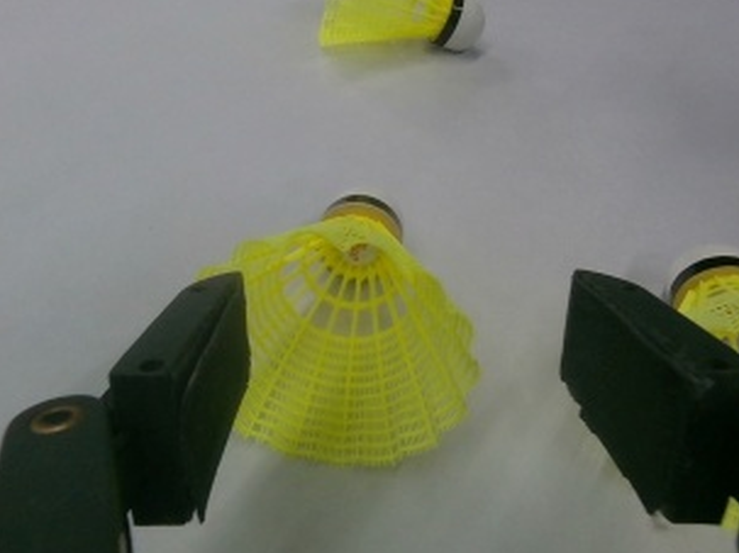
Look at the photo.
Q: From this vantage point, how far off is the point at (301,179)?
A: 0.205m.
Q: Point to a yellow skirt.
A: (354,349)
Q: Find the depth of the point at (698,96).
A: The depth is 0.280m.
